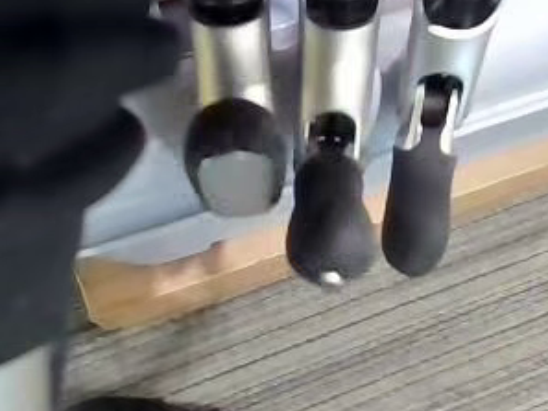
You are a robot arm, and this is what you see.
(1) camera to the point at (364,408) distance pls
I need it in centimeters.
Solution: About 67.3 centimeters.
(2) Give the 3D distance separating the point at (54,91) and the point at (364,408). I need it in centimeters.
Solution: About 67.0 centimeters.
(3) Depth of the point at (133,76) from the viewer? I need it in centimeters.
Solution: About 7.1 centimeters.
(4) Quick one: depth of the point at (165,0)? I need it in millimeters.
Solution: About 95 millimeters.
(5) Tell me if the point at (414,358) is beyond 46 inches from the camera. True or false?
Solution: False.
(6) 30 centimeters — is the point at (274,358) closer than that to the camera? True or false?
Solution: False.
